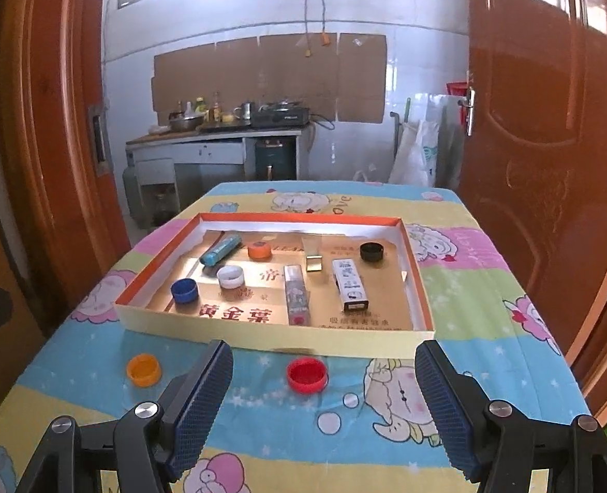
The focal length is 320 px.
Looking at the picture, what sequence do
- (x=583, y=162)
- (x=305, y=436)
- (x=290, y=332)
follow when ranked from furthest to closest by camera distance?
(x=583, y=162), (x=290, y=332), (x=305, y=436)

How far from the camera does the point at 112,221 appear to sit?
409 mm

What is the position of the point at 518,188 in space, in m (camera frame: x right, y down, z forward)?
(0.565, -0.162, 0.699)

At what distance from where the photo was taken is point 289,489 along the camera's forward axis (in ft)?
0.51

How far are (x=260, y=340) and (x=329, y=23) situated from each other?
228.1cm

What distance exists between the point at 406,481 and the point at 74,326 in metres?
0.35

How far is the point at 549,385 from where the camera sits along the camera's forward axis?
19.7 centimetres

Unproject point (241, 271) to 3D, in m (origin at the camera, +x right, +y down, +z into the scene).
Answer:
(-0.069, 0.027, 0.353)

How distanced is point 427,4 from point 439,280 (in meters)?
2.29

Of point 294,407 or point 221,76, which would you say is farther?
point 221,76

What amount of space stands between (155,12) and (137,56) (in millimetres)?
400

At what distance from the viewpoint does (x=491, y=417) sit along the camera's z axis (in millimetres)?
60

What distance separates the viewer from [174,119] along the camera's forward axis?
1.89 meters

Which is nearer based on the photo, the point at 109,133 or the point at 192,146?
the point at 192,146

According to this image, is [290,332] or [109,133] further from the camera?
[109,133]

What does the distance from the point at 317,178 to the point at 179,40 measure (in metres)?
1.59

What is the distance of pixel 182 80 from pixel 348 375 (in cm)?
255.3

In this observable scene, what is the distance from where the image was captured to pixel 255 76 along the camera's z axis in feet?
6.80

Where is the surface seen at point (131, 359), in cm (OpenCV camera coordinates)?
(-15.2, 9.6, 23.7)

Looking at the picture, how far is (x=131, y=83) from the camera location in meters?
2.17

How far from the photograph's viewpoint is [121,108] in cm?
227.4

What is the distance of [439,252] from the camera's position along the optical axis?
1.355 ft

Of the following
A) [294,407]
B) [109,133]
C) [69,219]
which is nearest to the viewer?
[294,407]
